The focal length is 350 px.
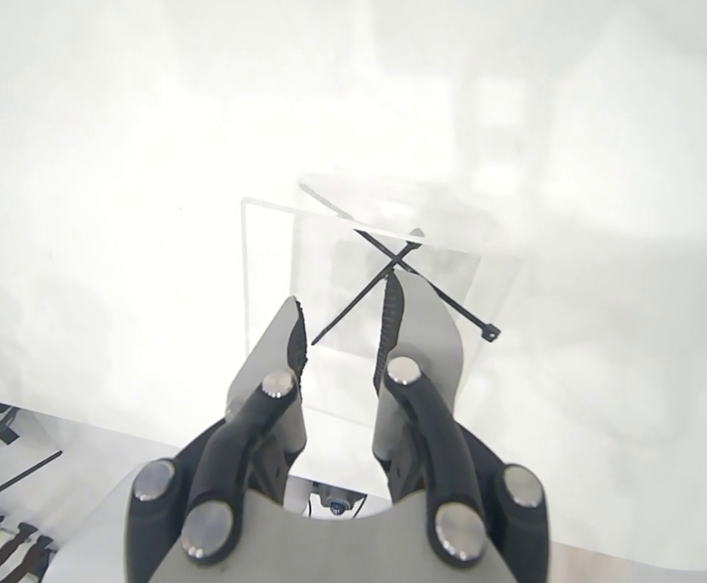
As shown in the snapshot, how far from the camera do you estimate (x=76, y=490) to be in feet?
8.093

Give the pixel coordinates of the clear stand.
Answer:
(267,258)

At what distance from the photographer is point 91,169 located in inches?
6.63

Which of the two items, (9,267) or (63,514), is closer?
(9,267)

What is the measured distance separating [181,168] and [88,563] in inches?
20.51

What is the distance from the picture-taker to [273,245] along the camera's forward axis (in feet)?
0.523

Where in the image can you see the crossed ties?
(456, 303)

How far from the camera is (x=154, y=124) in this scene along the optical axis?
0.485 ft

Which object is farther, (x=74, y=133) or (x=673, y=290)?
(x=74, y=133)

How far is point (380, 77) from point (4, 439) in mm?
3092

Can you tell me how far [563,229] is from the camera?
0.401 feet

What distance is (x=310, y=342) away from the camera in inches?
7.10

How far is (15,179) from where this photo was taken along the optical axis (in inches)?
7.28

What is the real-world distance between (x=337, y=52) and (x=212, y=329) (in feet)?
0.511

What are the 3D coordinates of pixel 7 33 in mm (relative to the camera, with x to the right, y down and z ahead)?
(-155, -116, 146)

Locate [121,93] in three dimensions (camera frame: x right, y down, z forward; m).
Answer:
(-0.102, -0.088, 0.145)

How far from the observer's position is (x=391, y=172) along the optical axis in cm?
13.0

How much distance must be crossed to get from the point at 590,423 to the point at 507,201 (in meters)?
0.118
